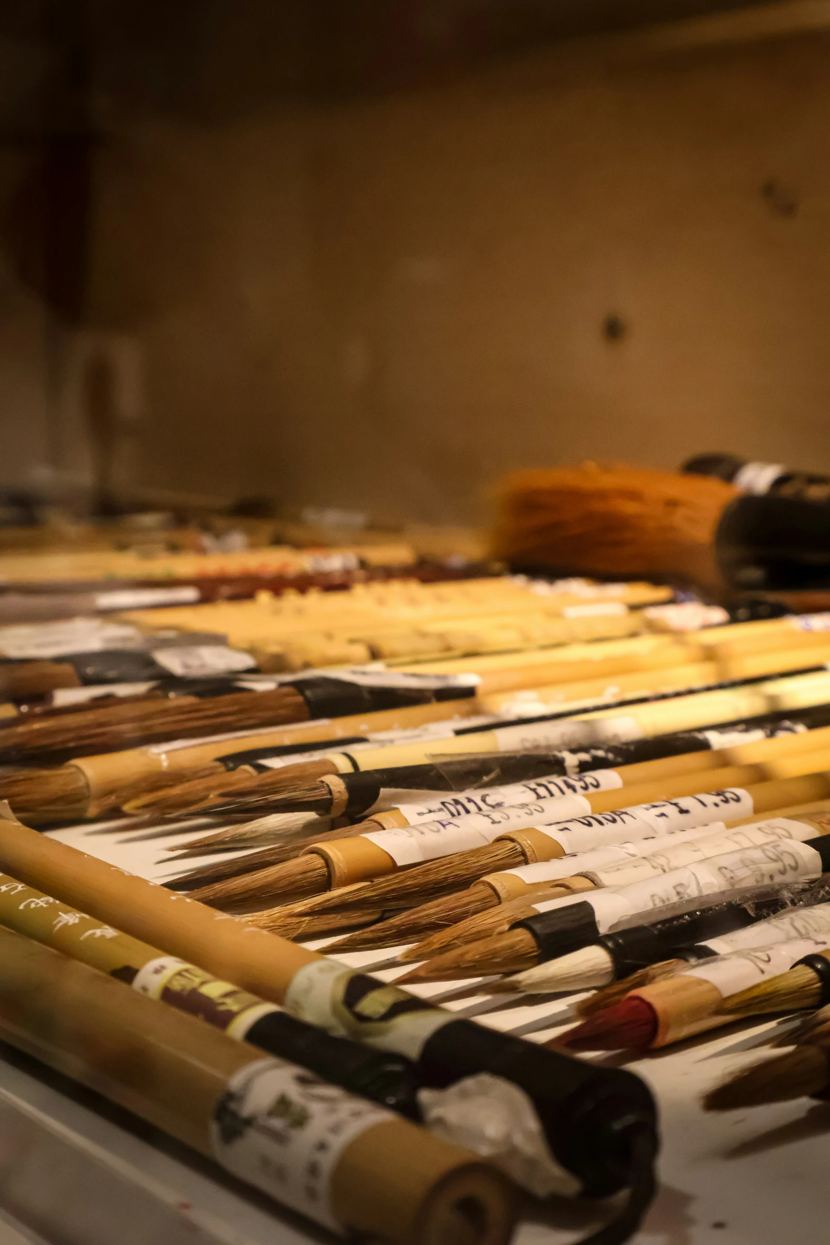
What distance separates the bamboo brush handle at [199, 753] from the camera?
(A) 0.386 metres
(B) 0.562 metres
(B) 0.562 metres
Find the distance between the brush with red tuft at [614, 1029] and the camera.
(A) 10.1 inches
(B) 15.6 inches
(B) 15.6 inches
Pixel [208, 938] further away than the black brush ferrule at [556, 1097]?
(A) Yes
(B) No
(A) Yes
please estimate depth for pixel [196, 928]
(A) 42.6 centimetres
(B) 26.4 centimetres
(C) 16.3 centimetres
(A) 42.6 centimetres
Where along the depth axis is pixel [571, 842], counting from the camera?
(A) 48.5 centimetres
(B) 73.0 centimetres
(A) 48.5 centimetres
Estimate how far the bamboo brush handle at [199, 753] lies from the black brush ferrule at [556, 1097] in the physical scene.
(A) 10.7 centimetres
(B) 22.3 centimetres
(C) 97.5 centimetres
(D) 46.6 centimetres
(B) 22.3 centimetres
